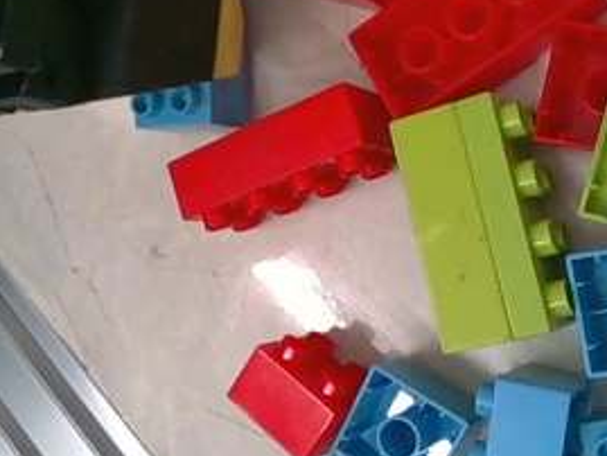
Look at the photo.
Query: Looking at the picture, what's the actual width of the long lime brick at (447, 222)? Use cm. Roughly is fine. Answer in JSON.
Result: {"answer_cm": 2}
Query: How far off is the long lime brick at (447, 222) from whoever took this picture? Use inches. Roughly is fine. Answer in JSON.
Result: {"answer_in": 9}
